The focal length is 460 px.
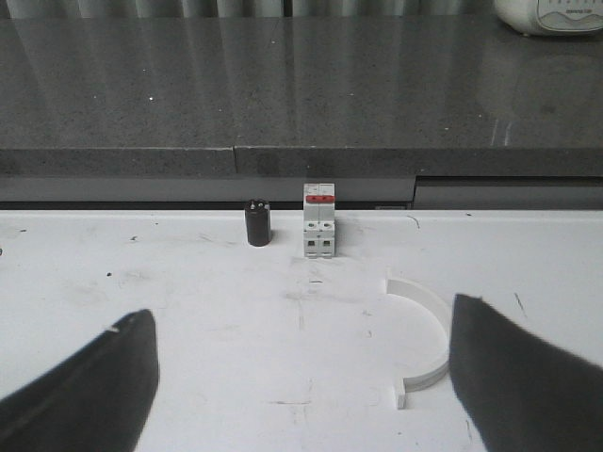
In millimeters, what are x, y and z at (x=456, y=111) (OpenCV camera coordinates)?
(210, -138, 620)

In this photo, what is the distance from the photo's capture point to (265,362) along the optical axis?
426 mm

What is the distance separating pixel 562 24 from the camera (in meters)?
0.827

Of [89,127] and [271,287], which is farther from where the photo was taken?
[89,127]

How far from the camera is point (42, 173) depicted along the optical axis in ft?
1.940

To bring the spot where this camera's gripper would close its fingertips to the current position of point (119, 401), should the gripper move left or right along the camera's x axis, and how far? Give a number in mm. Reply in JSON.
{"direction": "left", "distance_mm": 39}

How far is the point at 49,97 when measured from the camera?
69.7 centimetres

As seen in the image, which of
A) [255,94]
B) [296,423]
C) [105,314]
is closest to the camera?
[296,423]

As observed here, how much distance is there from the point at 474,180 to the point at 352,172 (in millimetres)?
156

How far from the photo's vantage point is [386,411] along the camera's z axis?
0.386 m

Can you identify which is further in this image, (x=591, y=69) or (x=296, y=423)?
(x=591, y=69)

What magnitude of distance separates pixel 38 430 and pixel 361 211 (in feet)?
1.822

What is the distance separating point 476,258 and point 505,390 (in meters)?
0.469

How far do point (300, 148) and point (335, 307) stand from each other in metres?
0.195

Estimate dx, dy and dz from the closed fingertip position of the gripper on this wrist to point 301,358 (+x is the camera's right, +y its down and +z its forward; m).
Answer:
(0.000, 0.100, 0.312)

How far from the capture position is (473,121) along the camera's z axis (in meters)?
0.596

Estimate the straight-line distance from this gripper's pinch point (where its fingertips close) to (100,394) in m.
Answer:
0.050

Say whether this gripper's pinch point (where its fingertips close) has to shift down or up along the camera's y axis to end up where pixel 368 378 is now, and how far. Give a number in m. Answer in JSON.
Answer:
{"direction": "down", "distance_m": 0.112}

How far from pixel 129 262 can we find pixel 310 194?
0.737 feet

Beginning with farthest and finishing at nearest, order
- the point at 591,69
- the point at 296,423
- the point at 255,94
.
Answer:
1. the point at 591,69
2. the point at 255,94
3. the point at 296,423

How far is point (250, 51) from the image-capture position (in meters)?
0.850

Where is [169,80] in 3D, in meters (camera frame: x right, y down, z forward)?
(-0.206, -0.214, 0.741)

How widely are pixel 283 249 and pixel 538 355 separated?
0.471m

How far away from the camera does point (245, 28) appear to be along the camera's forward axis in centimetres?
97.4

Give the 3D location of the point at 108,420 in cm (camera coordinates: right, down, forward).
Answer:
(-3.6, 3.9, 8.9)

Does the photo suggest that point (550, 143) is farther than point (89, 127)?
No

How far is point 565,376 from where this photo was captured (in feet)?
0.257
